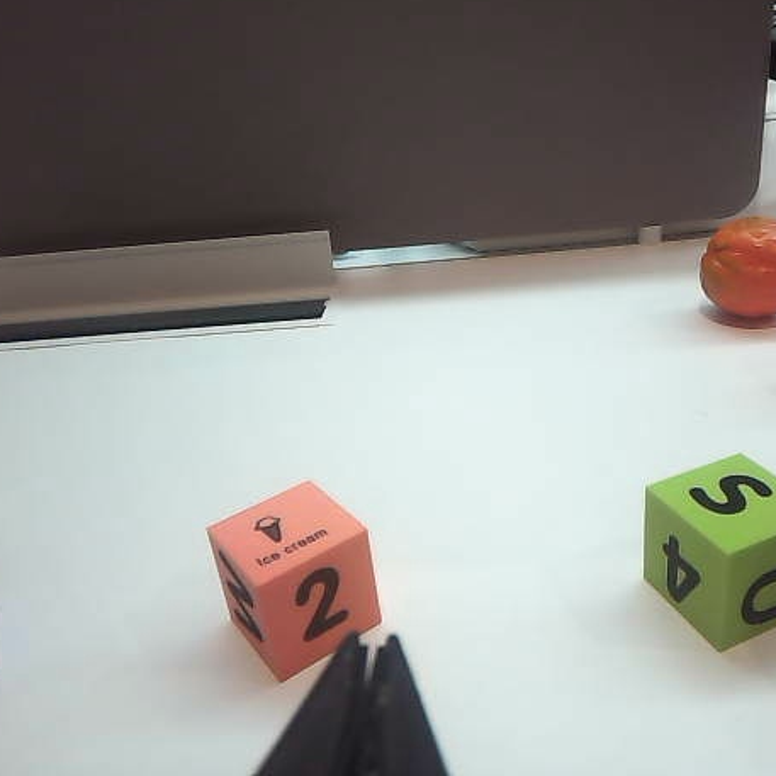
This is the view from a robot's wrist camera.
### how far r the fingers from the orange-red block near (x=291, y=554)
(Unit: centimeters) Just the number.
22.2

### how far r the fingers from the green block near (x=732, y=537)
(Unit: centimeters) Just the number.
23.3

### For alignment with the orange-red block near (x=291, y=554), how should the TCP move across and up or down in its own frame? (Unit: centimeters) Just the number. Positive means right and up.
(-5.6, -14.4)

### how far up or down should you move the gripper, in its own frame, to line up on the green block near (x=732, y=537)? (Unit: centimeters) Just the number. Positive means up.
-12.8

